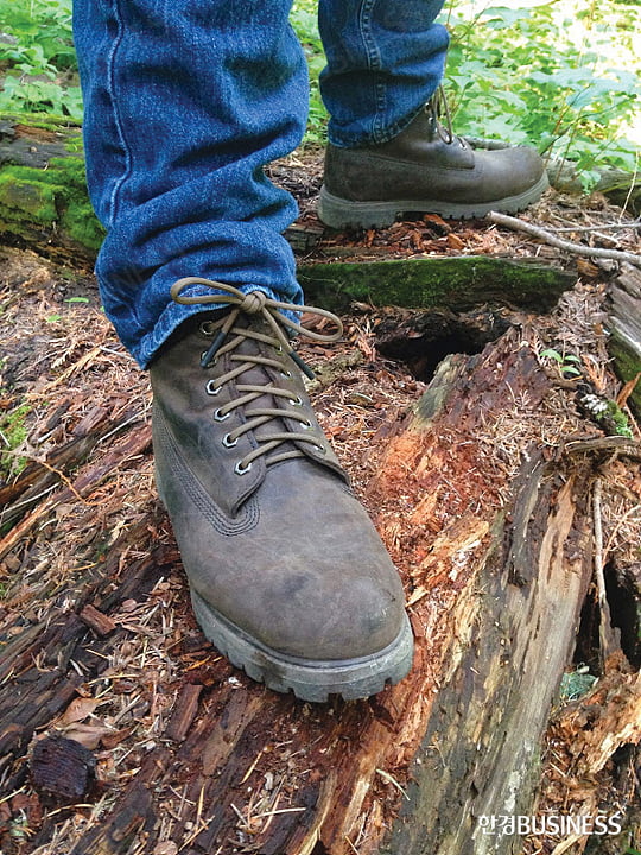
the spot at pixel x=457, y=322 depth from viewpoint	989 millimetres
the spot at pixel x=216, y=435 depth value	726 millimetres
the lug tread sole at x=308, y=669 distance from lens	643 millimetres
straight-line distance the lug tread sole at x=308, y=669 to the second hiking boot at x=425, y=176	610 millimetres
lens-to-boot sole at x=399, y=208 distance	1088 millimetres
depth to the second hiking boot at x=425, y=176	1065 millimetres
